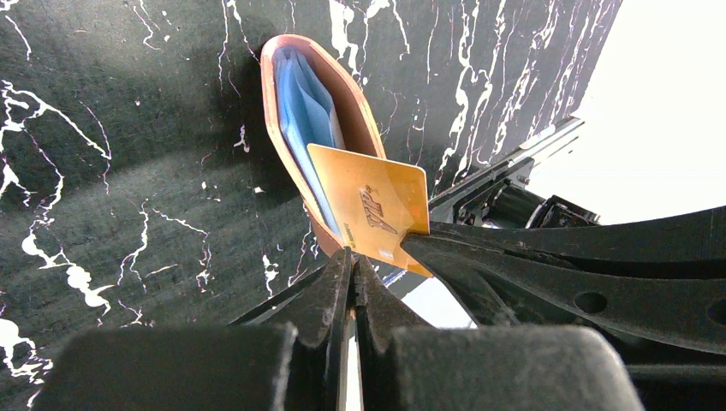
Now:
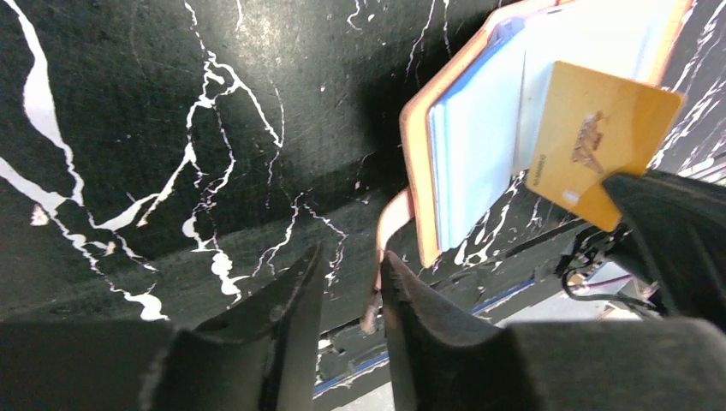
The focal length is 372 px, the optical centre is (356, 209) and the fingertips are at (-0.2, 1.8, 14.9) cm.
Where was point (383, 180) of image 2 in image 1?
[229, 178]
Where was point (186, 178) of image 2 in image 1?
[12, 198]
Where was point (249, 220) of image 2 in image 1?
[97, 230]
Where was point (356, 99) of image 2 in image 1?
[176, 109]
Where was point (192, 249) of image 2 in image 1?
[39, 266]
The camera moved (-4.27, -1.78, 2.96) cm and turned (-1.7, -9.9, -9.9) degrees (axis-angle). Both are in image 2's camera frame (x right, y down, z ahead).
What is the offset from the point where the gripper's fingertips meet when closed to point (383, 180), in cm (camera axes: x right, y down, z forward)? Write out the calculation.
Same point in image 1: (229, 178)
Lens distortion: small
With the camera's turn undone = (229, 178) rotated by (1.7, 9.9, 9.9) degrees = (305, 153)
Parallax in x = 305 - 383 = -78 px
Pixels from centre = 305 - 356 = -51 px
Depth = (focal length · move right - pixels from centre · move ahead) / parallax = (372 · (-4.27) - (-51) · 2.96) / (-78) = (-1588.44 - (-150.96)) / (-78) = -1437.48 / (-78) = 18.4 cm
Right of the camera = (x - centre x) · depth / focal length = (383 - 356) · 18.4 / 372 = 1.3 cm
Down from the camera = (y - centre y) · depth / focal length = (180 - 209) · 18.4 / 372 = -1.4 cm
Offset = (right, down, depth) - fingertips = (1.3, -1.4, 18.4) - (-0.2, 1.8, 14.9) = (1.5, -3.2, 3.5) cm
Between the fingers? no
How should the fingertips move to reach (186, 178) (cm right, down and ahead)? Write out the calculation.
Same point in image 1: (12, 198)
Lens distortion: small
With the camera's turn undone = (12, 198) rotated by (1.7, 9.9, 9.9) degrees = (121, 142)
Parallax in x = 121 - 186 = -65 px
Pixels from centre = 121 - 356 = -235 px
Depth = (focal length · move right - pixels from centre · move ahead) / parallax = (372 · (-4.27) - (-235) · 2.96) / (-65) = (-1588.44 - (-695.6)) / (-65) = -892.84 / (-65) = 13.7 cm
Right of the camera = (x - centre x) · depth / focal length = (186 - 356) · 13.7 / 372 = -6.3 cm
Down from the camera = (y - centre y) · depth / focal length = (178 - 209) · 13.7 / 372 = -1.1 cm
Offset = (right, down, depth) - fingertips = (-6.3, -1.1, 13.7) - (-0.2, 1.8, 14.9) = (-6.1, -2.9, -1.2) cm
Between the fingers? no
